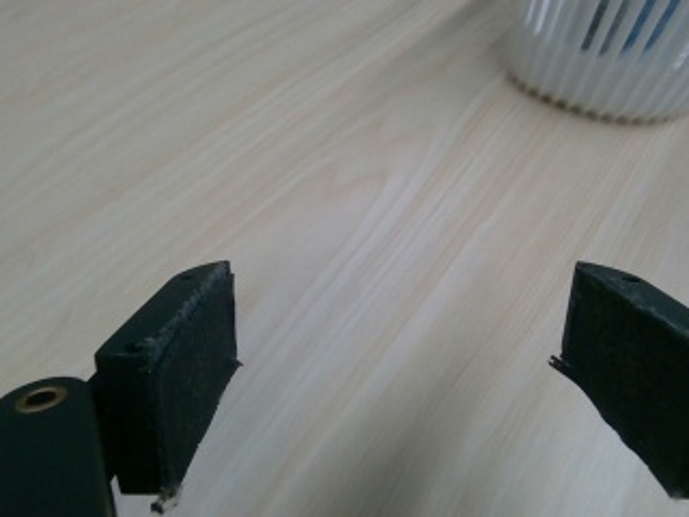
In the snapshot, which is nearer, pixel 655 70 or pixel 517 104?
pixel 655 70

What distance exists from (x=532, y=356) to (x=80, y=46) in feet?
0.93

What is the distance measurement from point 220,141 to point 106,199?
2.21 inches

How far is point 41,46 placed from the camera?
26.5 centimetres

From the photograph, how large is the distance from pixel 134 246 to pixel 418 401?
124 mm

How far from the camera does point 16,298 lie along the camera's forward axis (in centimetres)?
17.4

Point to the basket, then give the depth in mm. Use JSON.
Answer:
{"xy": [647, 59], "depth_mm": 196}

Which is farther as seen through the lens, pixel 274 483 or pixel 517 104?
pixel 517 104

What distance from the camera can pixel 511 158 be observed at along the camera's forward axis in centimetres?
21.4

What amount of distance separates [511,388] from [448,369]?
0.02 meters

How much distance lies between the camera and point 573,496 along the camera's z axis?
134 mm

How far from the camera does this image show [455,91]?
0.795ft

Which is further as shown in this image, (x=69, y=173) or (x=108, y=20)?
(x=108, y=20)

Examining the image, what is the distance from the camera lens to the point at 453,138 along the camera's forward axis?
22.2 centimetres

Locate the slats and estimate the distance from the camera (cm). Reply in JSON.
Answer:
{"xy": [647, 26], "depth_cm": 18.6}

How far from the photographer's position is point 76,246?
0.615ft

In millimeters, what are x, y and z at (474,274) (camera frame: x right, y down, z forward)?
(50, 6, 178)

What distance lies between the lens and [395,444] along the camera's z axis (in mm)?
144

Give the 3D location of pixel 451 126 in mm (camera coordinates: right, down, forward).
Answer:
(52, -65, 227)
